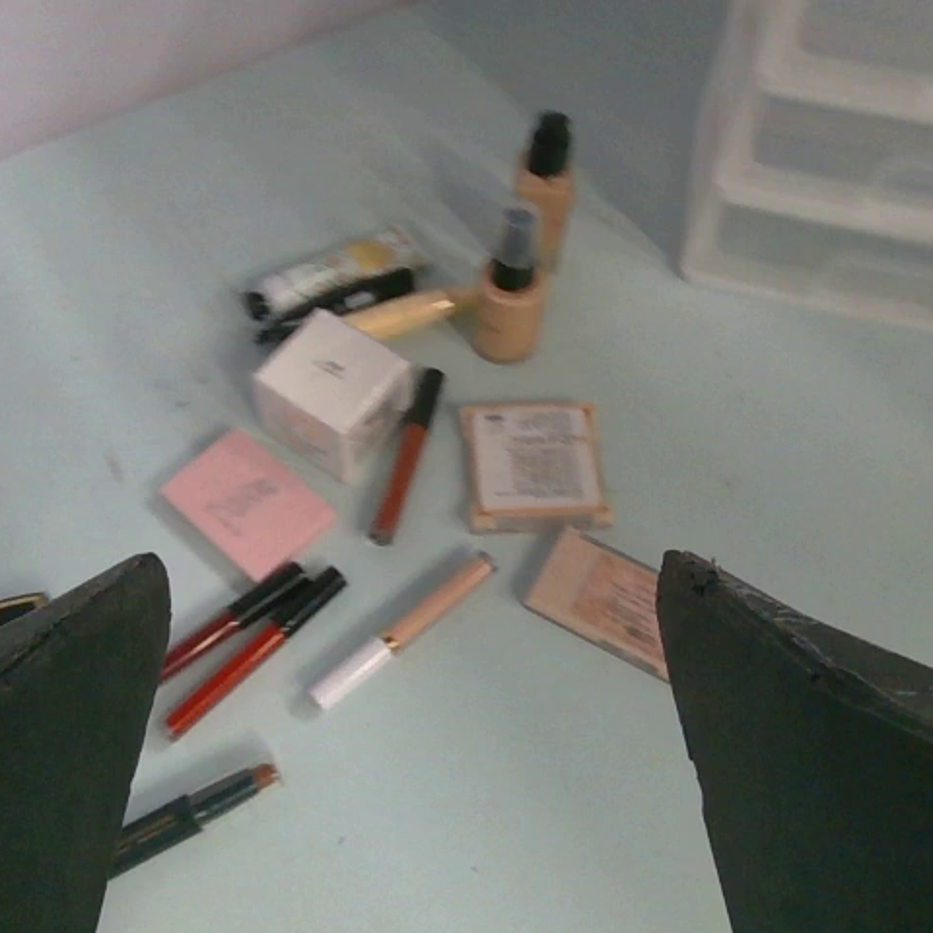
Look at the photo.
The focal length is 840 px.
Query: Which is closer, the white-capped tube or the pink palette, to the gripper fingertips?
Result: white-capped tube
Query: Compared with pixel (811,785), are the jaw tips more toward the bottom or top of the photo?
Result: top
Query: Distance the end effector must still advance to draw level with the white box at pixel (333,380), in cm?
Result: 21.1
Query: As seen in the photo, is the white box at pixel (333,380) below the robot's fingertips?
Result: no
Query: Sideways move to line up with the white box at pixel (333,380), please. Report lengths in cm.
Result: 4.0 left
